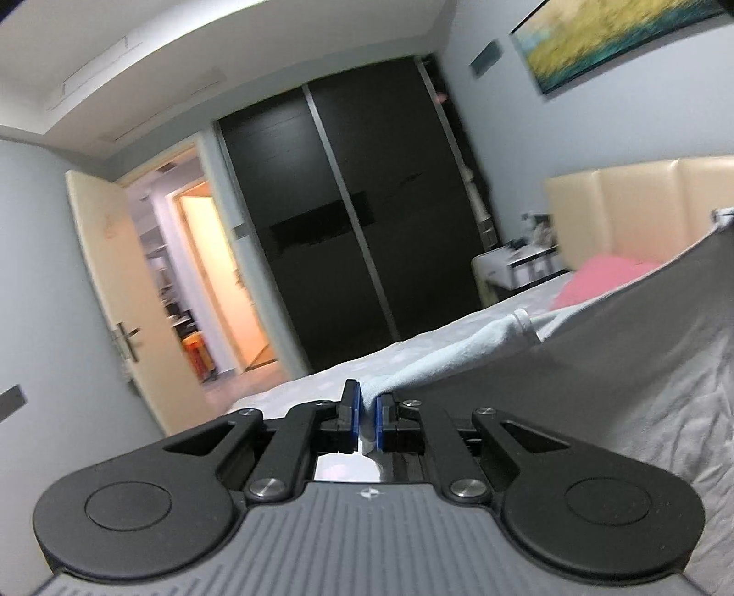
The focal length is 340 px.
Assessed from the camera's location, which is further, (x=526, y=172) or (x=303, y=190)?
(x=303, y=190)

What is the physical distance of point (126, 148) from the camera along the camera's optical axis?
1.851 m

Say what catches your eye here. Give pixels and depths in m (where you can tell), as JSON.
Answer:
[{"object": "grey garment", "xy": [633, 367]}, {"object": "black sliding wardrobe", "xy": [358, 220], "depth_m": 2.190}, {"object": "light sheet", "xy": [321, 381]}, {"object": "cream headboard", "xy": [642, 206], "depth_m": 0.948}, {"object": "nightstand", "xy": [514, 271], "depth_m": 1.656}, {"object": "pink pillow", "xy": [601, 280], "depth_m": 1.006}]

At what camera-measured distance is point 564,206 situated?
56.81 inches

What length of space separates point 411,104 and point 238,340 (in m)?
2.668

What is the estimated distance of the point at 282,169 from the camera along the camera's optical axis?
80.97 inches

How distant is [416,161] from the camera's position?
7.080 feet

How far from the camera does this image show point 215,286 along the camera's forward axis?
308.4cm

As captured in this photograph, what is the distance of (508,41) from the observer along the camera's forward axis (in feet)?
4.194

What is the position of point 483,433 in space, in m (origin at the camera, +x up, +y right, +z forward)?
(-0.033, 0.031, 0.085)

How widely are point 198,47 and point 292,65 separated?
0.784 metres

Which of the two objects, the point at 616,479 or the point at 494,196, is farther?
the point at 494,196

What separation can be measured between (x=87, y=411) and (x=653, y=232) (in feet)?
8.433

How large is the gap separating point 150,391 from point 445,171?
7.836 feet

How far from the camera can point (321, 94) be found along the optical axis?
1982mm

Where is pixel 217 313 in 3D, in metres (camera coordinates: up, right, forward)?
(-0.031, -1.490, 3.080)

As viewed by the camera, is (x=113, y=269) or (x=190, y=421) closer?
(x=113, y=269)

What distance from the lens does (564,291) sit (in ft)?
3.829
